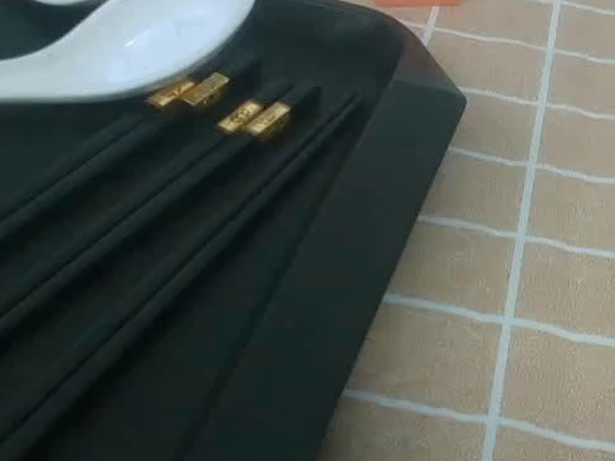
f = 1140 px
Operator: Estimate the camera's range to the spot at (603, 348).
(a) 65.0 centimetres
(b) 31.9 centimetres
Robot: b
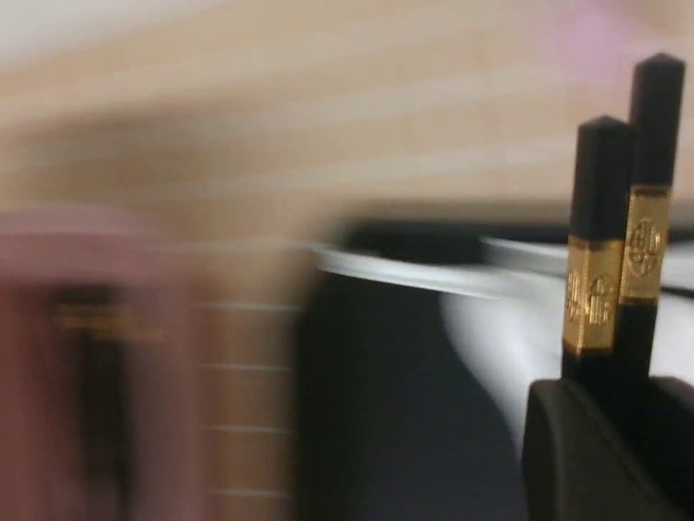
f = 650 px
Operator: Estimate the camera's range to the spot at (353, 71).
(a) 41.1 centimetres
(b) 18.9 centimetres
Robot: a
